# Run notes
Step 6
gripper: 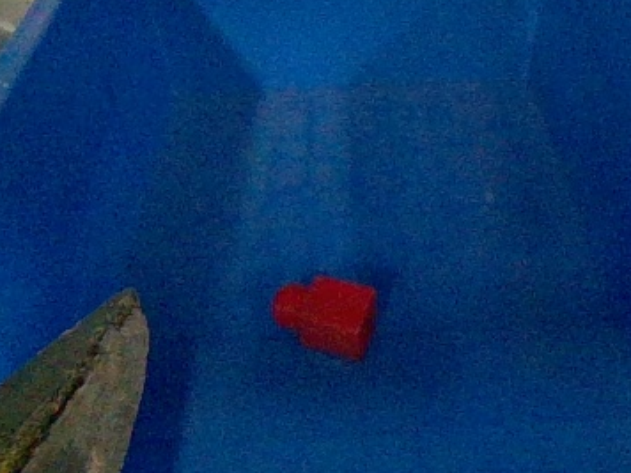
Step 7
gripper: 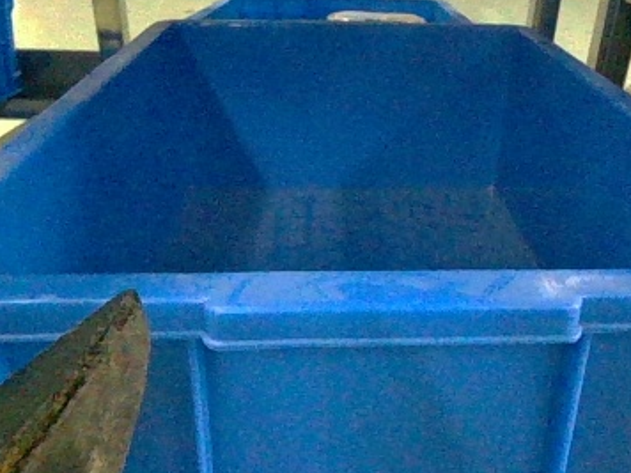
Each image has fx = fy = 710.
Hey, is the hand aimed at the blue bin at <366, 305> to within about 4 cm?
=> No
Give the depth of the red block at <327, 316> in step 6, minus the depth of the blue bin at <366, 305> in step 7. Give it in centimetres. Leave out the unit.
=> 18.0
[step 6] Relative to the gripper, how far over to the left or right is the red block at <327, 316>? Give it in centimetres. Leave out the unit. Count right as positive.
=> -4.2
